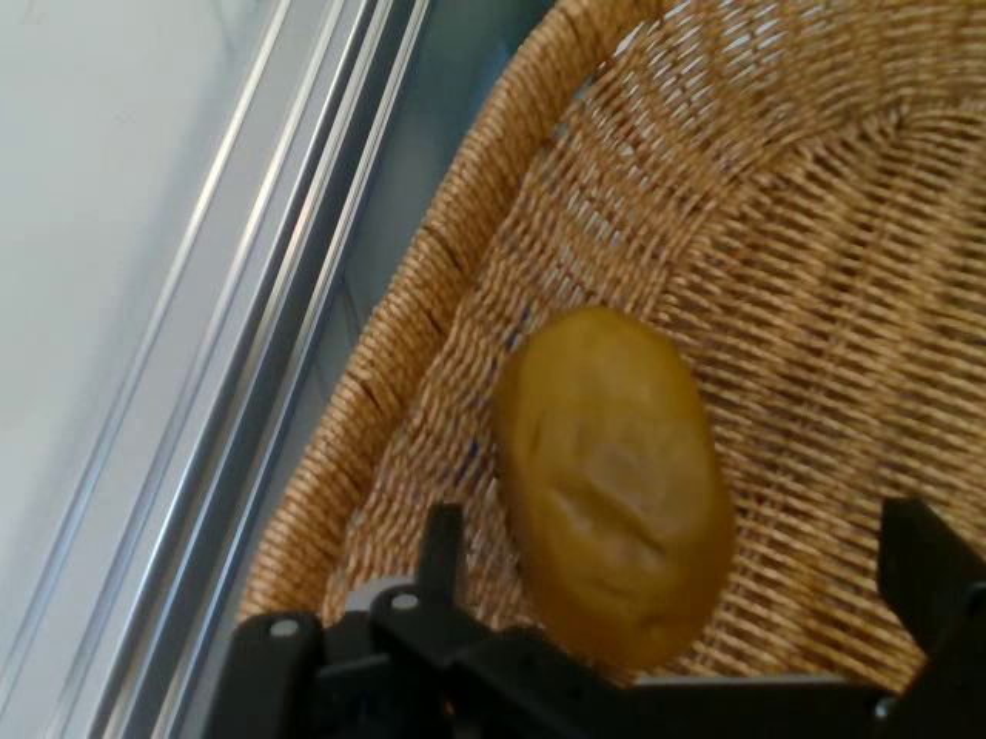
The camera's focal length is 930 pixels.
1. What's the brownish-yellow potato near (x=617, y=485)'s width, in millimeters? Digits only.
55
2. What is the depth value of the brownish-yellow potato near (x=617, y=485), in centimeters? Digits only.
21.6
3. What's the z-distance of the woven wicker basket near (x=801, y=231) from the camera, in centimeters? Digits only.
28.2
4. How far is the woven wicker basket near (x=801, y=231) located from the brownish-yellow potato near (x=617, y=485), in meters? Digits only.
0.114
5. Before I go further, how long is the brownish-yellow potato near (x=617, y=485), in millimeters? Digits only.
89
